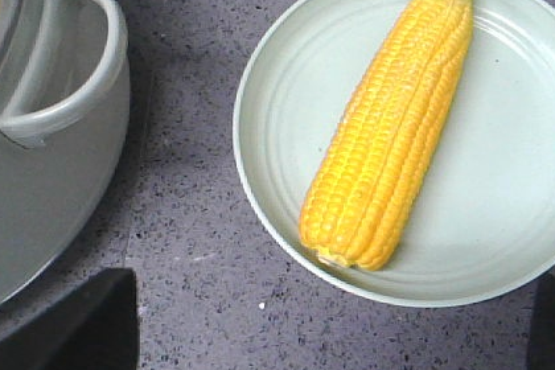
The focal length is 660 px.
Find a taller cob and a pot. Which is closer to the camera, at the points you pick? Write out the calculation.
Taller cob: pixel (365, 185), depth ~ 30.5 cm
Pot: pixel (19, 155), depth ~ 26.5 cm
Comparison: 26.5 < 30.5
Answer: pot
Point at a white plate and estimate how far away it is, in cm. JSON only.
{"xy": [516, 185], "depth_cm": 34.8}
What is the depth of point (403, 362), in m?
0.327
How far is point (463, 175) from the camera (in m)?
0.353
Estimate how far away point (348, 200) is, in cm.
30.4
